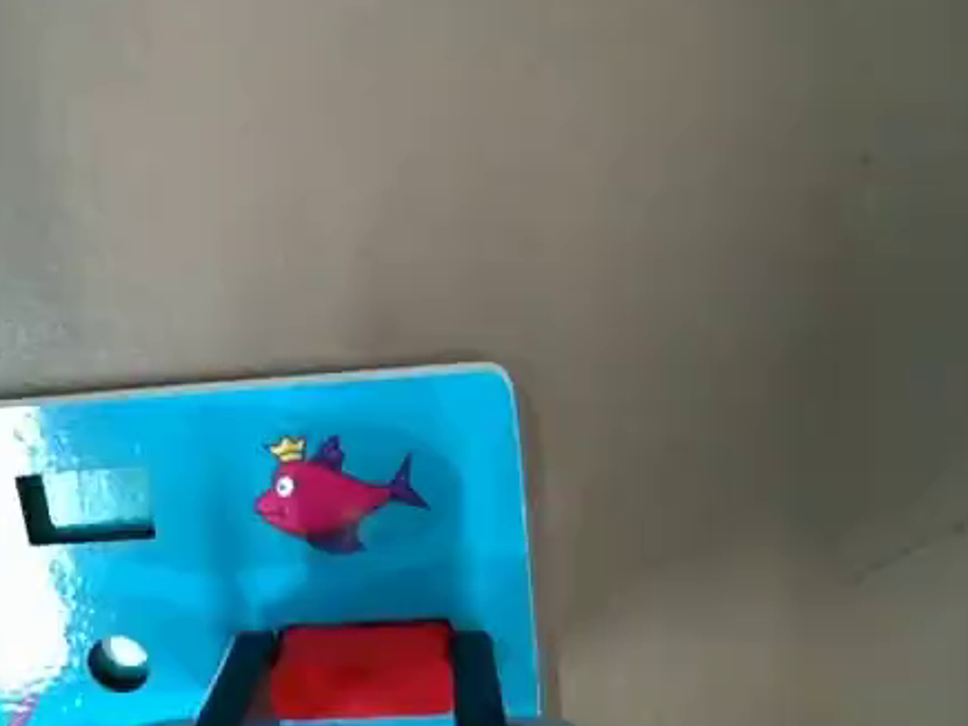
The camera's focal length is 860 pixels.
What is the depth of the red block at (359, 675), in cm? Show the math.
Real span ≈ 1.6 cm
Edges: (357, 624), (361, 719)
Span in pixels = √((361 − 357)² + (719 − 624)²) = 95 px
Depth = focal length × real span ÷ span in pixels = 860 × 1.6 ÷ 95 = 14.5 cm
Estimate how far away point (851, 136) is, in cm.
13.8
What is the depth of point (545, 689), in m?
0.166
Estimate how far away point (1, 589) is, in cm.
16.3
